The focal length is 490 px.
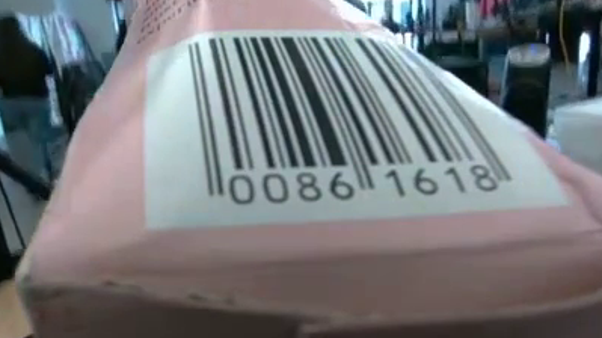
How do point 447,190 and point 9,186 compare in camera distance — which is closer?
point 447,190

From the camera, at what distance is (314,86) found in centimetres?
7.3

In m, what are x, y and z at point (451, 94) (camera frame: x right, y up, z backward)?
(0.022, 0.011, -0.078)

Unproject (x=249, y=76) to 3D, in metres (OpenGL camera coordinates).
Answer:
(-0.008, 0.014, -0.073)

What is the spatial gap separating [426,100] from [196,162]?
0.117 ft

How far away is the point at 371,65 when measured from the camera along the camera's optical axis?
0.080 metres

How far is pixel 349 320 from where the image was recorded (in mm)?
49

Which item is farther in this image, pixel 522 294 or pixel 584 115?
pixel 584 115

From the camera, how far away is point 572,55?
4.937 meters

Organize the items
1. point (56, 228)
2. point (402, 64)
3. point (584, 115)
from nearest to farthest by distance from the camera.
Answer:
1. point (56, 228)
2. point (402, 64)
3. point (584, 115)

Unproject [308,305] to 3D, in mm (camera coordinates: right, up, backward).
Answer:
(1, -13, -49)

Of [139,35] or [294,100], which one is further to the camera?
[139,35]

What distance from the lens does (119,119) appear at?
67 millimetres

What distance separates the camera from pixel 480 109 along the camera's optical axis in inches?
3.01

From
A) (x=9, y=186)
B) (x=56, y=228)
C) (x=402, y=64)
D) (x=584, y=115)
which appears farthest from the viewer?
(x=584, y=115)

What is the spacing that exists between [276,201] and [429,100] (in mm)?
32

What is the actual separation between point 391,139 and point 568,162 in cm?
2.4

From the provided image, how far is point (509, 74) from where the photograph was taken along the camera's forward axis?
1710 millimetres

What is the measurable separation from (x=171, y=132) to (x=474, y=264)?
0.039 m

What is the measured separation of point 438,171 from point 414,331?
0.85 inches

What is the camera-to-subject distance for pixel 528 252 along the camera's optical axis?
5.5 cm

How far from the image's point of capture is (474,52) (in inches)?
209.81

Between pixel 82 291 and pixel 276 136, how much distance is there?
0.031 meters
